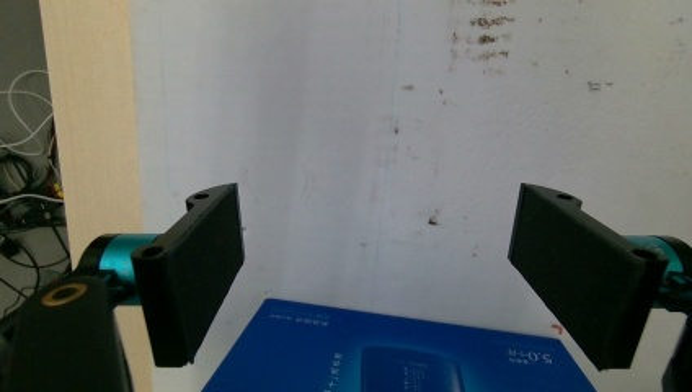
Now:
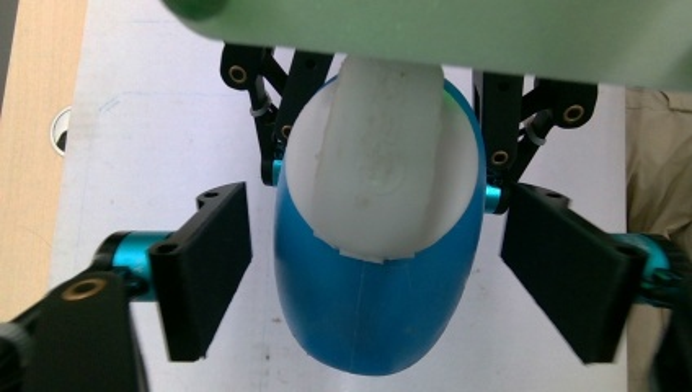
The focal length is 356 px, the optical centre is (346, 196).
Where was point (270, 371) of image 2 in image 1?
[398, 146]
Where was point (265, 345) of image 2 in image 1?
[393, 116]
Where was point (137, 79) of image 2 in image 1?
out of view
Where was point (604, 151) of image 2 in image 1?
out of view
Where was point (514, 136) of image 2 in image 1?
out of view
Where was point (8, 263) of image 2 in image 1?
[79, 33]
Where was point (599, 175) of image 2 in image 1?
out of view
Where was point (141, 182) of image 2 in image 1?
out of view
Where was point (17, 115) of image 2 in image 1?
out of view
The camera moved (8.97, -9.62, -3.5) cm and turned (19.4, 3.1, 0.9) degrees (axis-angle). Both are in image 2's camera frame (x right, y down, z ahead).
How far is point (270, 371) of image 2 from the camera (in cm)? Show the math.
Same point in image 1: (398, 146)
Lens distortion: small
Corrected for the turn = (398, 146) rotated by (-19.4, -3.1, -0.9) degrees = (379, 267)
Parallax in x = 379 − 270 = 109 px
Pixels from centre = 379 − 346 = 33 px
Depth = (focal length × move right − pixels from centre × move ahead) ÷ parallax = (356 × 8.97 − 33 × (-3.5)) ÷ 109 = (3193.32 − (-115.5)) ÷ 109 = 3308.82 ÷ 109 = 30.4 cm
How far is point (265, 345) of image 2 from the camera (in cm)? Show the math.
Same point in image 1: (393, 116)
Lens distortion: small
Corrected for the turn = (393, 116) rotated by (-19.4, -3.1, -0.9) degrees = (372, 238)
Parallax in x = 372 − 265 = 107 px
Pixels from centre = 372 − 346 = 26 px
Depth = (focal length × move right − pixels from centre × move ahead) ÷ parallax = (356 × 8.97 − 26 × (-3.5)) ÷ 107 = (3193.32 − (-91)) ÷ 107 = 3284.32 ÷ 107 = 30.7 cm
